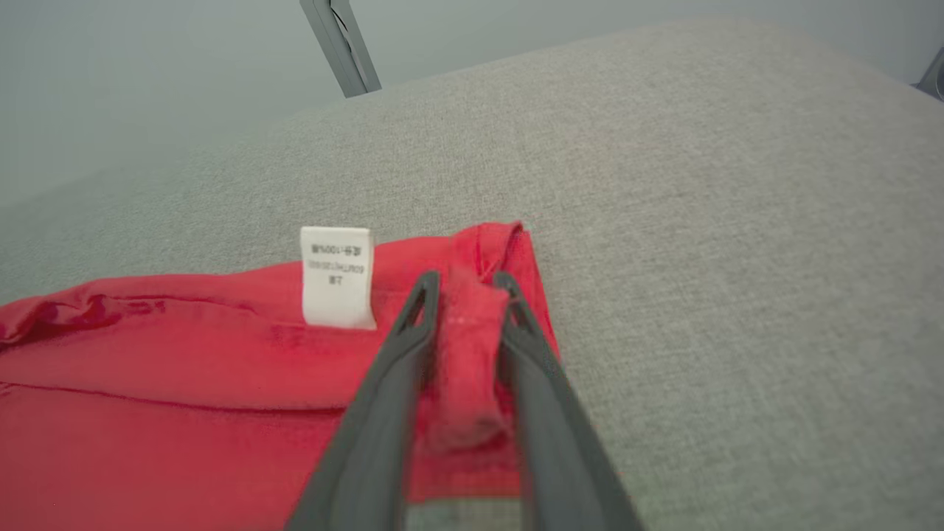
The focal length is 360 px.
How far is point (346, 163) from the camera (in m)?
0.230
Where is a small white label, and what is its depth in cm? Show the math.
Pixel: (332, 293)
Edges: (302, 279), (371, 277)
Span in the image = sqrt((371 - 302)**2 + (279 - 277)**2) = 69 px
True span ~ 2.2 cm
Depth = focal length * true span / span in the image = 360 * 2.2 / 69 = 11.5 cm
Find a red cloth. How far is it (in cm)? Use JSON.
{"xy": [178, 389], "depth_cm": 13.0}
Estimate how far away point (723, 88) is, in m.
0.208
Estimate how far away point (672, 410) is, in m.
0.109
